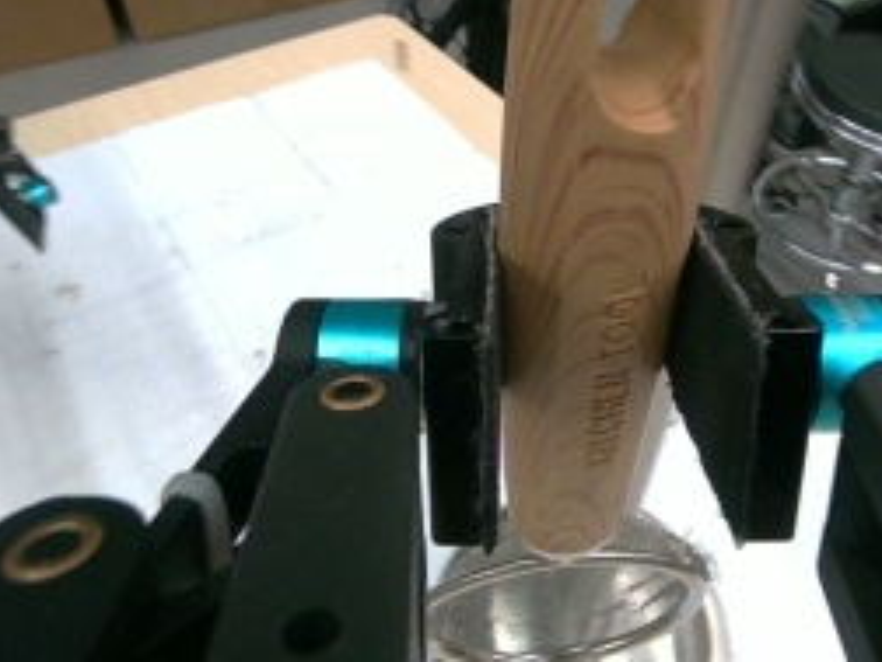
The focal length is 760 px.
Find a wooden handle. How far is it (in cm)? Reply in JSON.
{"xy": [607, 124], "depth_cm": 7.9}
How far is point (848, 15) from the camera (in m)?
1.55
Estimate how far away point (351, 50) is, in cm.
82.8
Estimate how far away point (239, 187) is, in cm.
62.7
